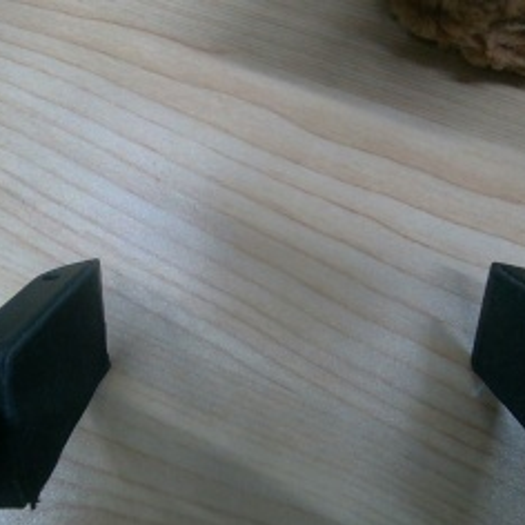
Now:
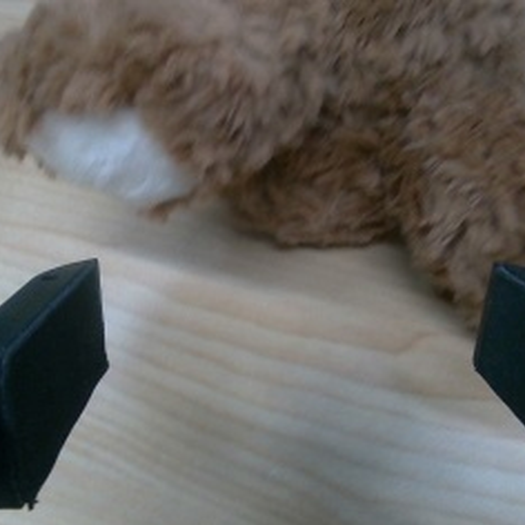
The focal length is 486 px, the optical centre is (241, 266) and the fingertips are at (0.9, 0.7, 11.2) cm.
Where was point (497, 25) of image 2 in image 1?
out of view
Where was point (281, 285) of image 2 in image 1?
[467, 129]
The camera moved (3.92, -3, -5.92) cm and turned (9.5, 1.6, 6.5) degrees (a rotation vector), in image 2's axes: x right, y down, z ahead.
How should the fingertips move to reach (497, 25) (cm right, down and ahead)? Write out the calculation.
In image 1: out of view, so can't triangulate
Estimated depth ≈ 16.7 cm
Right of the camera ≈ 8.9 cm
Down from the camera ≈ -8.4 cm
Offset = (right, down, depth) − fingertips = (8.9, -8.4, 16.7) − (0.9, 0.7, 11.2) = (8.0, -9.1, 5.5) cm
Between the fingers? no
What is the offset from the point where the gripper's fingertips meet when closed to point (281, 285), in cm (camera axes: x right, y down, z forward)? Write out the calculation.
In image 1: (467, 129)
Lens distortion: small
With the camera's turn undone = (467, 129) rotated by (-9.5, -1.6, -6.5) degrees = (431, 191)
Disparity in x = 431 − 281 = 150 px
Pixels from centre = 431 − 241 = 190 px
Depth = (focal length × move right − pixels from centre × move ahead) / disparity = (486 × 3.92 − 190 × (-5.92)) / 150 = (1905.12 − (-1124.8)) / 150 = 3029.92 / 150 = 20.2 cm
Right of the camera = (x − centre x) × depth / focal length = (281 − 241) × 20.2 / 486 = 1.7 cm
Down from the camera = (y − centre y) × depth / focal length = (285 − 266) × 20.2 / 486 = 0.8 cm
Offset = (right, down, depth) − fingertips = (1.7, 0.8, 20.2) − (0.9, 0.7, 11.2) = (0.8, 0.1, 9.0) cm
Between the fingers? no
